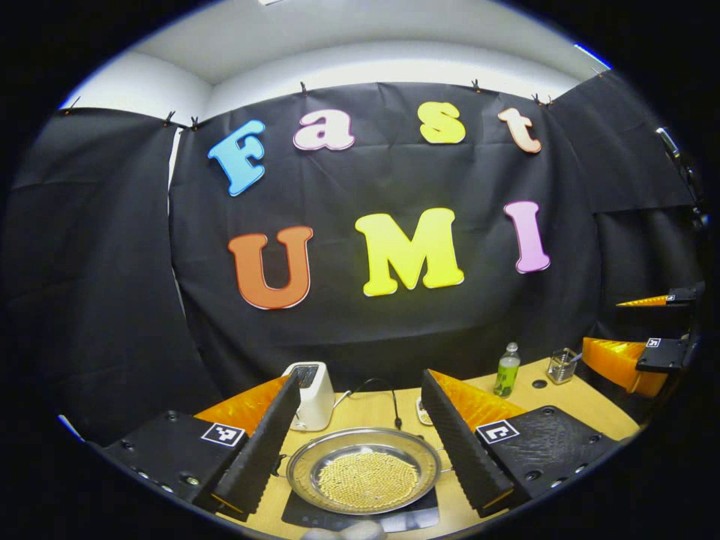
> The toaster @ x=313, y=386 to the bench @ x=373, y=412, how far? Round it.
21 cm
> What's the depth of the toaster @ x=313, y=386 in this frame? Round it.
52 cm
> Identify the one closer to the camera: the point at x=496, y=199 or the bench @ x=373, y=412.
the bench @ x=373, y=412
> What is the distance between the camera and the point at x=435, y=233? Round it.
73 cm
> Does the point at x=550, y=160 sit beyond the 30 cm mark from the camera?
yep
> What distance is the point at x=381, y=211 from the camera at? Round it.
73 cm
